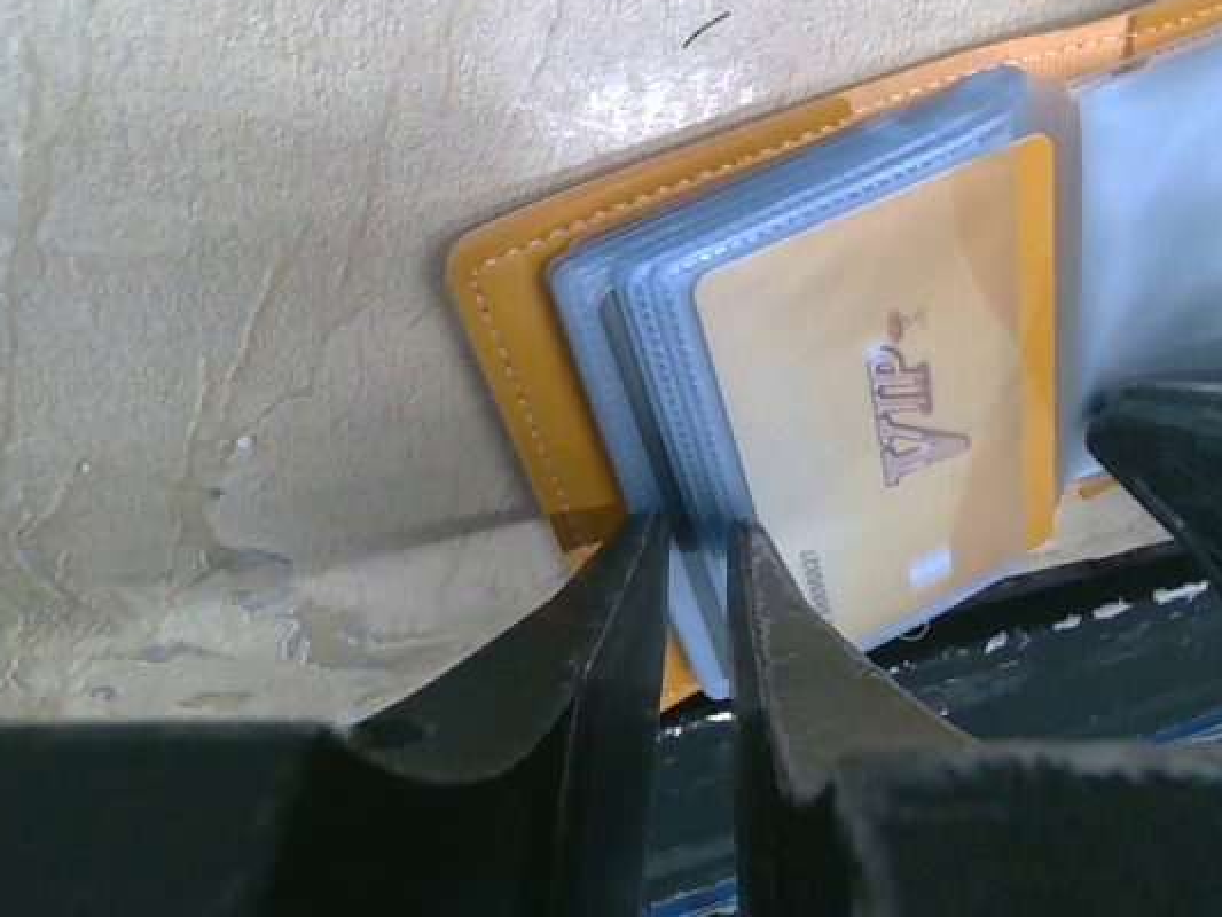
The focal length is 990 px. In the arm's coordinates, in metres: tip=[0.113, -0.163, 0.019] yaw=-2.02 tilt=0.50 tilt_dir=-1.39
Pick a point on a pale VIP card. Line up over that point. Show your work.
Pale VIP card: pixel (879, 322)
Going straight down, the gripper lands at: (662, 480)
Error right in the picture ≈ 0.027 m
Error up in the picture ≈ 0.033 m
Picture right, in the arm's axes = (cos(yaw), sin(yaw)) = (cos(-2.02), sin(-2.02)) = (-0.434, -0.901)
Picture up, in the arm's axes = (-sin(yaw), cos(yaw)) = (0.901, -0.434)
Move = error right × picture right + error up × picture up = 0.027 × (-0.434, -0.901) + 0.033 × (0.901, -0.434) = (0.018, -0.039) m
New position = tip + move = (0.113, -0.163) + (0.018, -0.039) = (0.131, -0.202) m
Distance to move = √(0.018² + (-0.039)²) = 0.043 m
Lined up before moving (within 0.02 m)? 0.043 ≥ 0.02, so no
